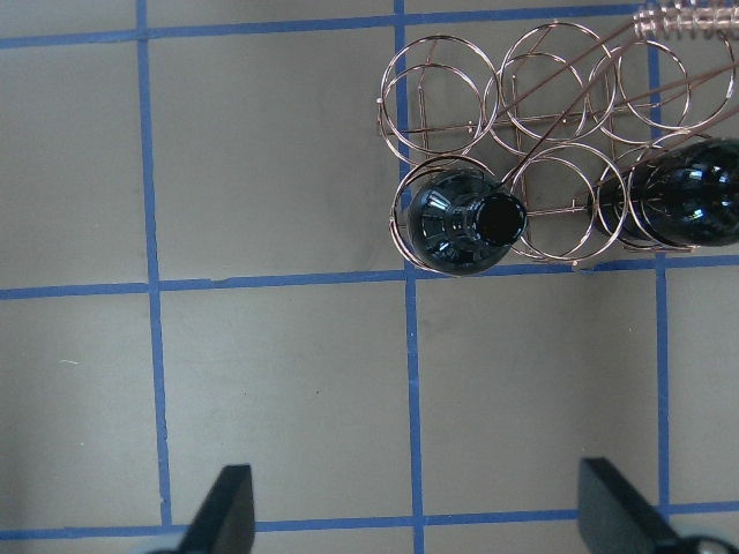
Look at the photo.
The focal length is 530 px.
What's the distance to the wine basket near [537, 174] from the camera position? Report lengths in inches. 19.8 inches.
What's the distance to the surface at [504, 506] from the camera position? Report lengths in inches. 20.3 inches.
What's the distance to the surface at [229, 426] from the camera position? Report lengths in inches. 20.3 inches.
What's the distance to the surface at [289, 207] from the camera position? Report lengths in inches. 20.0 inches.
